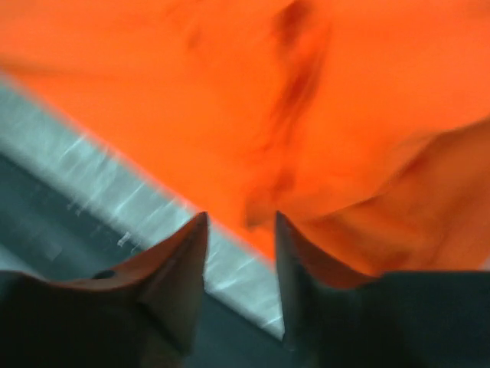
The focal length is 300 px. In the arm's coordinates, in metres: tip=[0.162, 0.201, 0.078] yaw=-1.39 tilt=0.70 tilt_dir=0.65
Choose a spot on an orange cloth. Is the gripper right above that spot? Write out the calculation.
Orange cloth: at (257, 107)
Spot straight below the gripper: (273, 190)
Error right in the image ≈ -0.014 m
Error up in the image ≈ 0.053 m
Image right, in the arm's axes = (cos(yaw), sin(yaw)) = (cos(-1.39), sin(-1.39)) = (0.180, -0.984)
Image up, in the arm's axes = (-sin(yaw), cos(yaw)) = (0.984, 0.180)
Move = error right * image right + error up * image up = -0.014 * (0.180, -0.984) + 0.053 * (0.984, 0.180) = (0.050, 0.023) m
Target = tip + move = (0.162, 0.201) + (0.050, 0.023) = (0.212, 0.224) m
Distance to move = sqrt(0.050^2 + 0.023^2) = 0.055 m
Lined up (within 0.02 m)? 0.055 >= 0.02, so no
